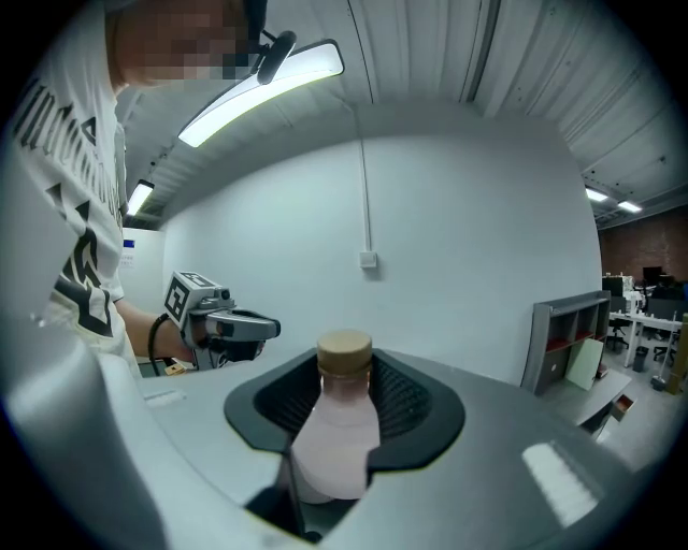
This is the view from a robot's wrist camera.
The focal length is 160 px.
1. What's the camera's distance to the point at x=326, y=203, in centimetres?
102.2 centimeters.
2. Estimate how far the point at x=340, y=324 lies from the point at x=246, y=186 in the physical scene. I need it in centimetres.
144.1 centimeters.
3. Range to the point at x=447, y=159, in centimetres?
82.8 centimeters.
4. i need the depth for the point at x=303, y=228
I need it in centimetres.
105.6 centimeters.
